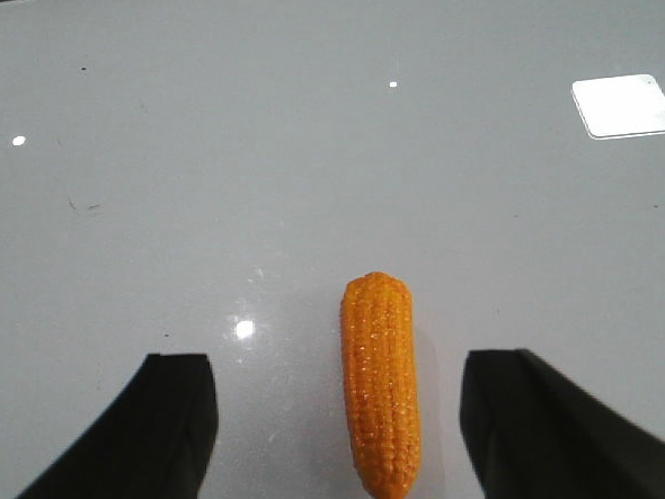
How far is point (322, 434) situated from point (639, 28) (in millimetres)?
492

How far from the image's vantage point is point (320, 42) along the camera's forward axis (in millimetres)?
599

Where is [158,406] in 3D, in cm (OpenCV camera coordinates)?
(-3.0, 2.7, 9.5)

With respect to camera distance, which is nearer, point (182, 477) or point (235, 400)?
point (182, 477)

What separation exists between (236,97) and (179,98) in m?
0.06

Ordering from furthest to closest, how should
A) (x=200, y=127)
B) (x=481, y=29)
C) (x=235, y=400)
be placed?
(x=481, y=29) > (x=200, y=127) > (x=235, y=400)

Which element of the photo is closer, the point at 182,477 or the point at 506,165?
the point at 182,477

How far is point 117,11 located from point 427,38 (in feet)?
1.28

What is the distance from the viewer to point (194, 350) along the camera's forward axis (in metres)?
0.39

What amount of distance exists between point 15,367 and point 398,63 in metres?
0.43

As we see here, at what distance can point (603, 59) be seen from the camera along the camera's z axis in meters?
0.53

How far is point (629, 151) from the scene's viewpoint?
1.481ft

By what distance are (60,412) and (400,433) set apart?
8.96 inches

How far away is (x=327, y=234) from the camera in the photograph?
1.431 ft

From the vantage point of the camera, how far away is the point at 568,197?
16.92 inches

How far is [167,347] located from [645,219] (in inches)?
14.01

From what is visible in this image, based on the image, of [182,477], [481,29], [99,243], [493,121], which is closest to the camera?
[182,477]

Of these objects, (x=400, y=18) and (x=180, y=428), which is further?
(x=400, y=18)

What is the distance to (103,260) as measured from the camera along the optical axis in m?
0.45

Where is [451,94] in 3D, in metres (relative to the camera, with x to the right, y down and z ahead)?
(0.111, -0.145, 0.520)

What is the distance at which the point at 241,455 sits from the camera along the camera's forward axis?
0.34 metres

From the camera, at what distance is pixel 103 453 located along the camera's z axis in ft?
0.27

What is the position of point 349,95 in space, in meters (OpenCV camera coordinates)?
(0.017, -0.150, 0.538)
